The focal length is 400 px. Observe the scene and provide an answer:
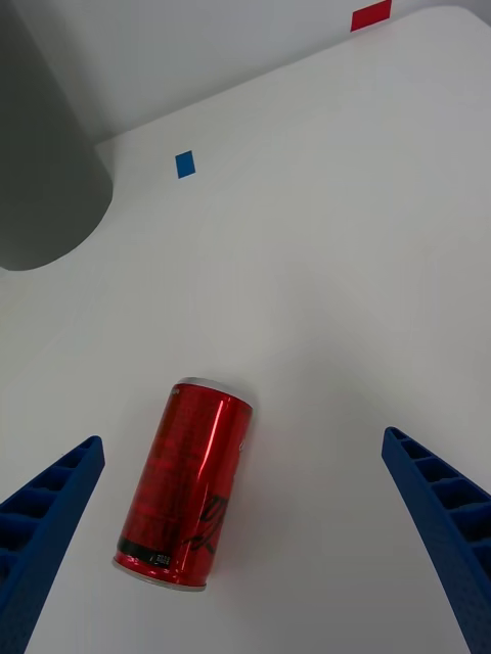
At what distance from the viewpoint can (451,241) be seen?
291 millimetres

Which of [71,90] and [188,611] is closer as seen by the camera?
[188,611]

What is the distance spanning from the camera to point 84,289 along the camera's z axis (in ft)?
1.201

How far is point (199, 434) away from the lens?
221 millimetres

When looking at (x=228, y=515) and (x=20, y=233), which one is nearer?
(x=228, y=515)

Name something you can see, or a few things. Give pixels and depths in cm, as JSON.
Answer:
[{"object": "can", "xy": [186, 483], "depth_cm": 21.0}]

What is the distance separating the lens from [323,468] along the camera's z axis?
24.2 cm

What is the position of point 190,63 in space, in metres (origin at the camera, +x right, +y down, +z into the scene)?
(-0.055, -0.293, 0.436)

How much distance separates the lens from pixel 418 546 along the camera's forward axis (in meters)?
0.211

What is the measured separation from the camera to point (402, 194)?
324mm

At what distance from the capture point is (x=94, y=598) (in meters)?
0.241

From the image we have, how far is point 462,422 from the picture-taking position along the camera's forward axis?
0.233m

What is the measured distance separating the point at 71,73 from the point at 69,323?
10.80 inches

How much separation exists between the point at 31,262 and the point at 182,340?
19.2 centimetres

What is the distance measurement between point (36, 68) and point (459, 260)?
1.152ft

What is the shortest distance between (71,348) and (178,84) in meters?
0.323

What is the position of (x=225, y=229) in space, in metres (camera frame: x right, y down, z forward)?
(-0.014, -0.089, 0.356)

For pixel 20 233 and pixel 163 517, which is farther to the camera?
pixel 20 233
